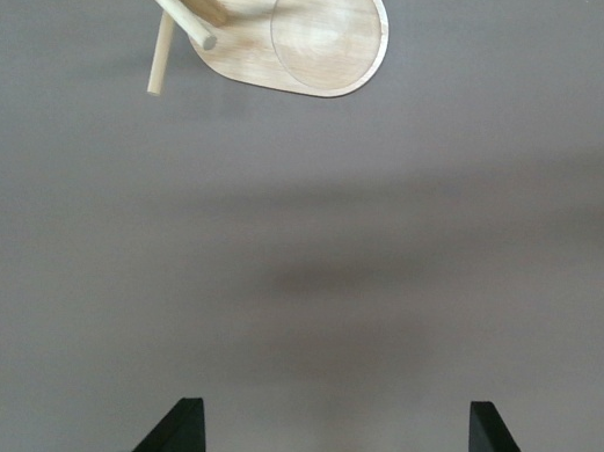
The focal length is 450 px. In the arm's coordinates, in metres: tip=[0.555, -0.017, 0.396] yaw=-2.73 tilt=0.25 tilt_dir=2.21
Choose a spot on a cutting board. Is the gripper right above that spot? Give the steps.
Cutting board: at (306, 30)
Going straight down, the gripper lands at: (339, 183)
Gap right in the picture ≈ -0.028 m
Gap up in the picture ≈ 0.169 m
Picture right, in the arm's axes = (cos(yaw), sin(yaw)) = (cos(-2.73), sin(-2.73)) = (-0.916, -0.400)
Picture up, in the arm's axes = (-sin(yaw), cos(yaw)) = (0.400, -0.916)
Move = gap right · picture right + gap up · picture up = -0.028 · (-0.916, -0.400) + 0.169 · (0.400, -0.916) = (0.093, -0.144) m
New position = tip + move = (0.555, -0.017) + (0.093, -0.144) = (0.648, -0.161) m
Distance to move = √(0.093² + (-0.144)²) = 0.171 m
Lined up (within 0.02 m)? 0.171 ≥ 0.02, so no
